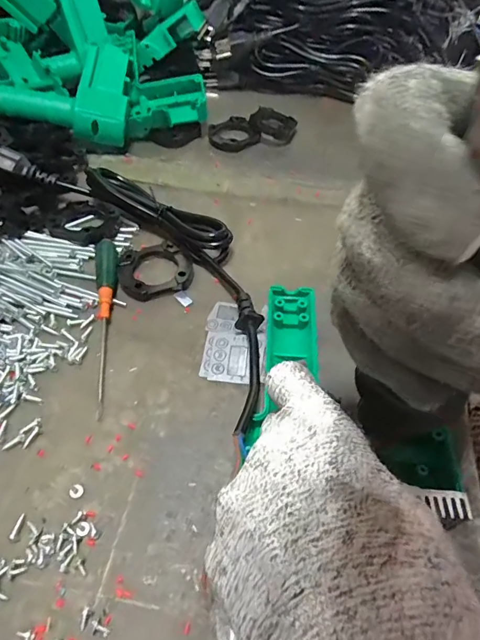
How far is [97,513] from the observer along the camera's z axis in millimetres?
231

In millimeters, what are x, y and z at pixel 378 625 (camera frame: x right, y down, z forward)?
(35, 76, 104)

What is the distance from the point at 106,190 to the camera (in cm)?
35.4

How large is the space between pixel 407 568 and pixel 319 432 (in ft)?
0.151

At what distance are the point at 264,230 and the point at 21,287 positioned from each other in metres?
0.208

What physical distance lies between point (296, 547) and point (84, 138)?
0.436 m

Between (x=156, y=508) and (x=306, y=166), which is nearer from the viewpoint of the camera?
(x=156, y=508)

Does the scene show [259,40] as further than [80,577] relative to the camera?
Yes

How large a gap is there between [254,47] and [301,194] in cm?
23.0

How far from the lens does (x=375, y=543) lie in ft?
0.387

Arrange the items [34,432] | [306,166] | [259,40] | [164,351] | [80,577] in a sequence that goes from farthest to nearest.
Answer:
[259,40] > [306,166] > [164,351] > [34,432] > [80,577]

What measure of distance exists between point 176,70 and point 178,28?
56mm

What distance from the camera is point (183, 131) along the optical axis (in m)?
0.467

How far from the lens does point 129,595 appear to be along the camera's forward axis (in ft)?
0.679

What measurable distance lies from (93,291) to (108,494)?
0.507 ft

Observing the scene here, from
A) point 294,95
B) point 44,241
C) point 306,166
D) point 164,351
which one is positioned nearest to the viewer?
point 164,351

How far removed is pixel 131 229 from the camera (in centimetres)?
36.7

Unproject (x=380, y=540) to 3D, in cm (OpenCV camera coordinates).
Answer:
(4.0, 6.3, 11.8)

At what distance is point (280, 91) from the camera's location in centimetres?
55.2

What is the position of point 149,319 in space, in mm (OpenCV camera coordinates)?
(-69, 0, 316)

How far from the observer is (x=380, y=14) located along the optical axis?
48.4 centimetres

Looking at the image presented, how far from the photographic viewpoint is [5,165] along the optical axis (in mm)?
360
